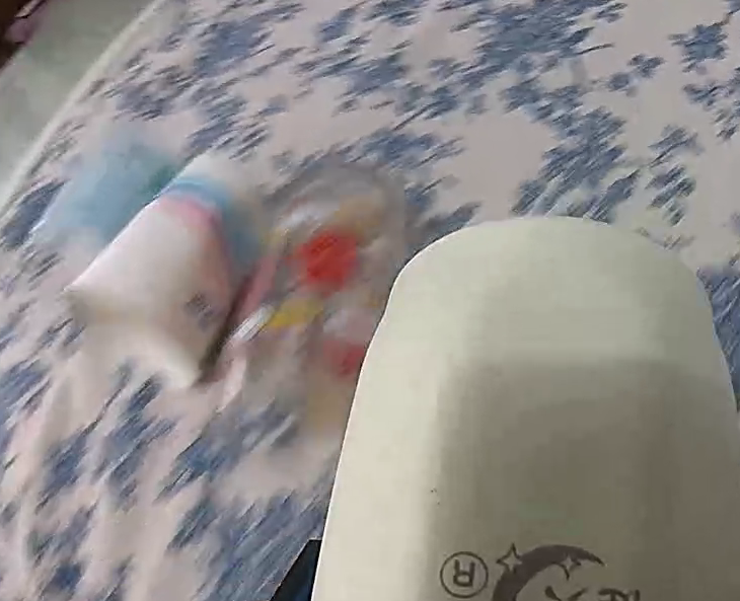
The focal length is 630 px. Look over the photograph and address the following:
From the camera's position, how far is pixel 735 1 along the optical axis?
0.288m

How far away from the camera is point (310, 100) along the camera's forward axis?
35.6 centimetres

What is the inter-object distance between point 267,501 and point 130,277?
0.334 ft

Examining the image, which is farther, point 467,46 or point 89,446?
point 467,46

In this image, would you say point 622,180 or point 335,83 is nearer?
point 622,180

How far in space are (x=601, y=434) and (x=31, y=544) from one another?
30.1 centimetres

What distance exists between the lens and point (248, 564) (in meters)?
0.220

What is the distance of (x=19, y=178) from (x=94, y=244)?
0.252m

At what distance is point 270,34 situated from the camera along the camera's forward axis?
0.428m

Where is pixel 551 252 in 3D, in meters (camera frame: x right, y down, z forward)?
(0.032, -0.009, 0.108)

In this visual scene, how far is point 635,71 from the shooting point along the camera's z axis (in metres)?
0.279

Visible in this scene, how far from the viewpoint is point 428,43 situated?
0.348m

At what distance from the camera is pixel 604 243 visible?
0.109 m

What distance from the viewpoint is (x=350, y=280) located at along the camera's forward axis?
201 millimetres

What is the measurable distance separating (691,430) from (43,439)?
0.323m

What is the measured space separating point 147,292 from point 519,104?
0.623 feet

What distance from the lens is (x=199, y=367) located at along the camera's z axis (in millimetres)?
259

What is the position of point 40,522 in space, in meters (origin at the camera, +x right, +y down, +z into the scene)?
(-0.178, 0.102, 0.277)

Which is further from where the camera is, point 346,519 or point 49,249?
point 49,249

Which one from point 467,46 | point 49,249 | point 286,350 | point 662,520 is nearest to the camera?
point 662,520

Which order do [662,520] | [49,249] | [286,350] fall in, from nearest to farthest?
[662,520] < [286,350] < [49,249]

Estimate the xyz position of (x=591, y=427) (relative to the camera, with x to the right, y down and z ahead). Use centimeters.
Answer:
(3.2, 1.8, 8.6)

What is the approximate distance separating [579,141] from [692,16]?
122 mm
